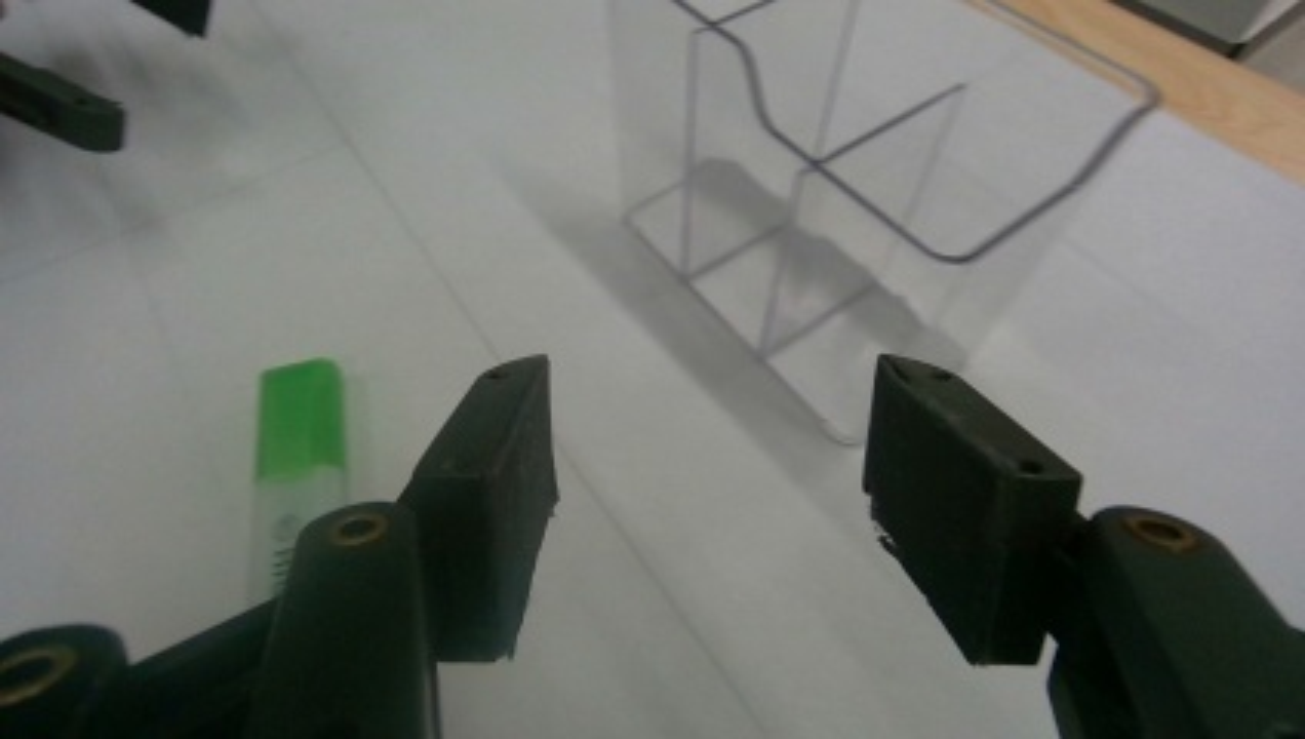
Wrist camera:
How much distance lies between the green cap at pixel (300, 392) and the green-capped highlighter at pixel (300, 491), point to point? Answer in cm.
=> 3.3 cm
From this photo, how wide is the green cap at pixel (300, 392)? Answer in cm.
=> 2.4 cm
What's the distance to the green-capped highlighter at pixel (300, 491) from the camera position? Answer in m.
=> 0.186 m
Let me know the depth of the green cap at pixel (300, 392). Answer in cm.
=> 20.3 cm
